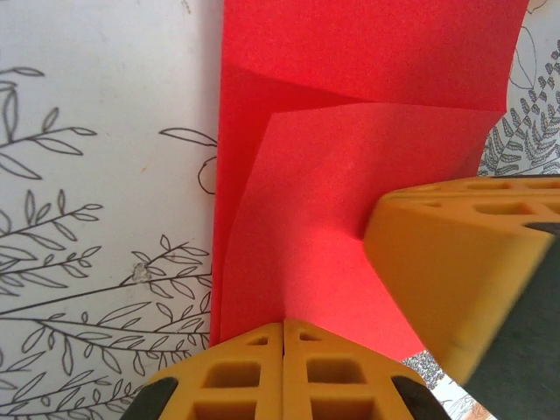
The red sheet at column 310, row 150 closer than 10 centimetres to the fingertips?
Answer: yes
